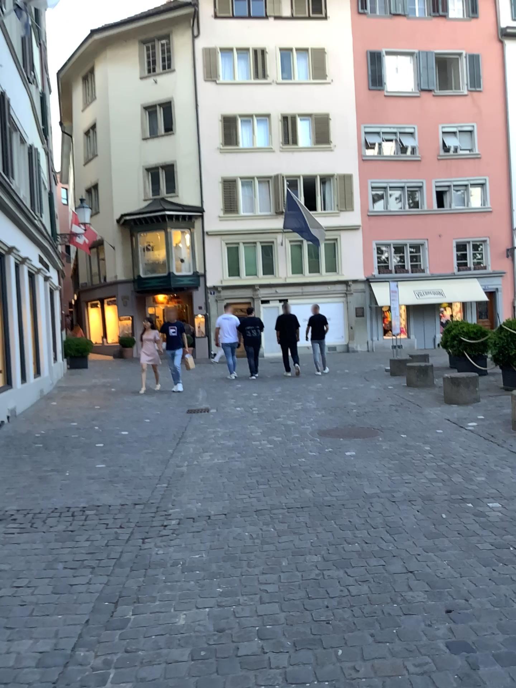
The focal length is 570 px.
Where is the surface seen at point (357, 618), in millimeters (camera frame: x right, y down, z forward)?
(428, 1198, 2438)

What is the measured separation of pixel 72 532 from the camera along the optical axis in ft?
12.1

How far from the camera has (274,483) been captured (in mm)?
4500

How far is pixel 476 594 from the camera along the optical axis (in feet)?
8.50

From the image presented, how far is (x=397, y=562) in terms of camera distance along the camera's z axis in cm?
296

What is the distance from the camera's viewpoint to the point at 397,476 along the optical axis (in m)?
4.48

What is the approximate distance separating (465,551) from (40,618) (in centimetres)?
215

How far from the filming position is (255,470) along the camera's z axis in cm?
491

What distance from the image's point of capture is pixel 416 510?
371 cm

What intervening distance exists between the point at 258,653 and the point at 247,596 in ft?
1.50

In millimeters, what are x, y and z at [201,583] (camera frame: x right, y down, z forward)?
(-277, 1235, 2871)

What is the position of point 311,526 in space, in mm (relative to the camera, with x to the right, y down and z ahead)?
(339, 1175, 3541)

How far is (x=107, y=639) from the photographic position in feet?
7.95

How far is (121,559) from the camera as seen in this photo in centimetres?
324
